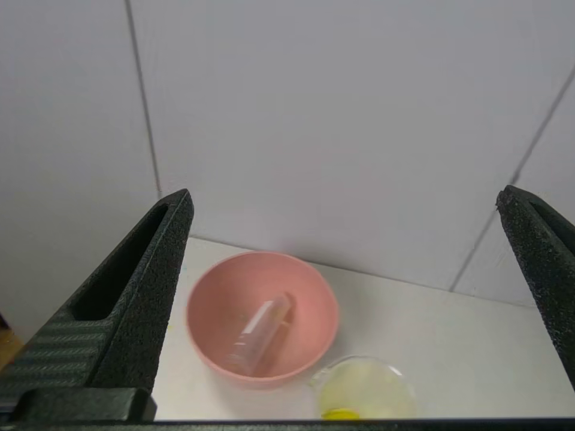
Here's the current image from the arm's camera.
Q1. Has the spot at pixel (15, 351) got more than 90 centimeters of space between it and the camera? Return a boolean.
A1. True

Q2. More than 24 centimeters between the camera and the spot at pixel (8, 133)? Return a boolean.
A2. True

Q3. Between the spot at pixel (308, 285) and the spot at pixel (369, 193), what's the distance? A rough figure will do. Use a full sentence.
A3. A straight line from the spot at pixel (308, 285) to the spot at pixel (369, 193) would be 13 centimeters long.

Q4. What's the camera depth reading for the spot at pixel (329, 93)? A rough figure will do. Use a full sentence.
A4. The picture puts the spot at pixel (329, 93) at a depth of 37 centimeters.

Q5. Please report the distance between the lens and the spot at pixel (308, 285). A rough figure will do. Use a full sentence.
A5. Along the camera's viewing axis, the spot at pixel (308, 285) is 44 centimeters out.

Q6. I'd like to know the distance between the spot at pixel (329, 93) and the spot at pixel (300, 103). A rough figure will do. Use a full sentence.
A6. The spot at pixel (300, 103) lies at a distance from the spot at pixel (329, 93) of about 3 centimeters.

